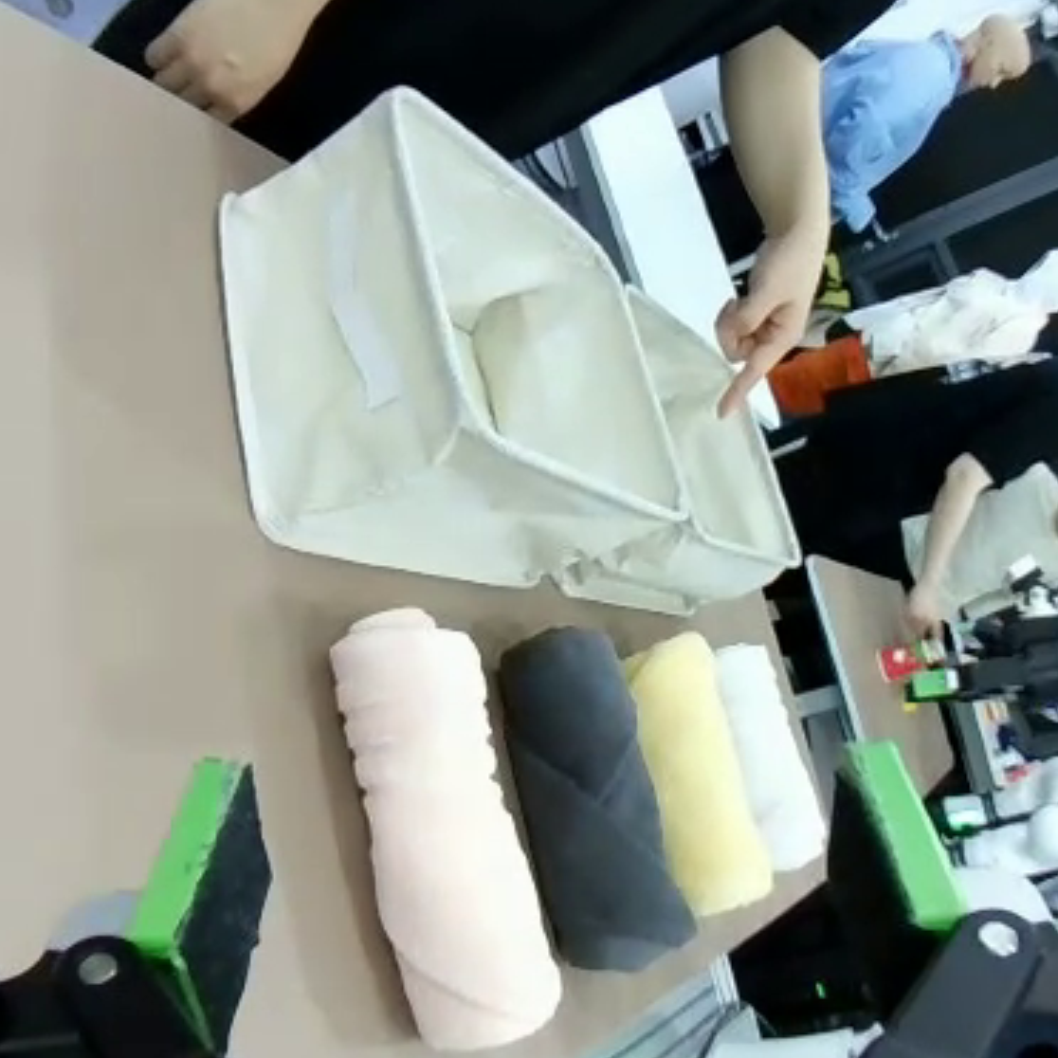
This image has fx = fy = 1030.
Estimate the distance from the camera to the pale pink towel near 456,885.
0.445 m

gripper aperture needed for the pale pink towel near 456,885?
0.066 m

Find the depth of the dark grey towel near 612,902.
0.558 m

